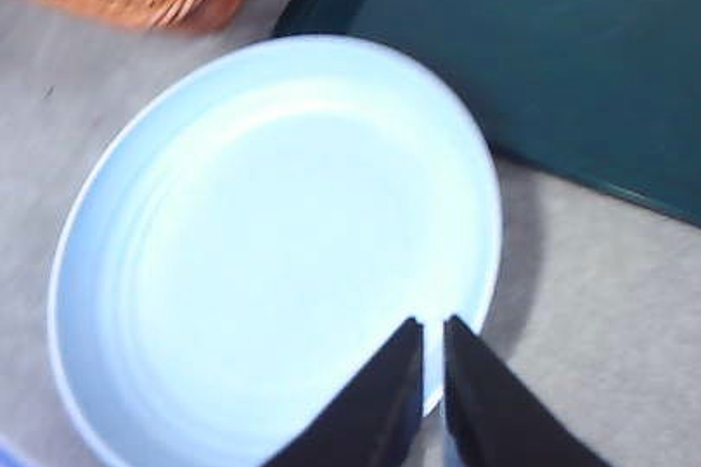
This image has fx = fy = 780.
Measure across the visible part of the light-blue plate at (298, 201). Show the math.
True span ≈ 19.4 cm
Edge pixels: (51, 349), (491, 164)
Apparent span = √((491 − 51)² + (349 − 164)²) = 477 px
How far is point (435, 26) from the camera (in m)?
0.374
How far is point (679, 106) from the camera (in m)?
0.320
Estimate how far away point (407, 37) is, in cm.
37.6
